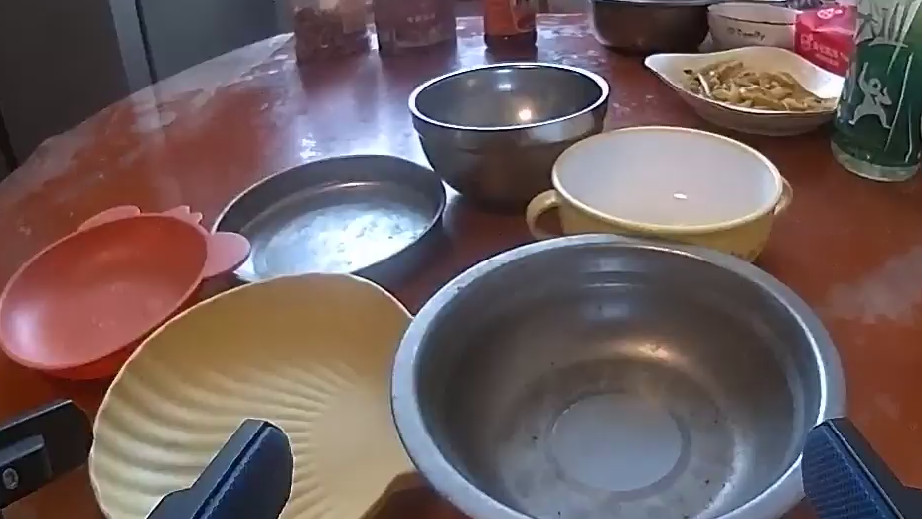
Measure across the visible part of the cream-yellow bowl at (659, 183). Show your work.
Real span ≈ 11.6 cm
Edge pixels: (552, 176), (788, 202)
Span in pixels = √((788 − 552)² + (202 − 176)²) = 237 px
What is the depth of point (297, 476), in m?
0.197
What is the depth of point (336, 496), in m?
0.191
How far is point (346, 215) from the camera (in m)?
0.362
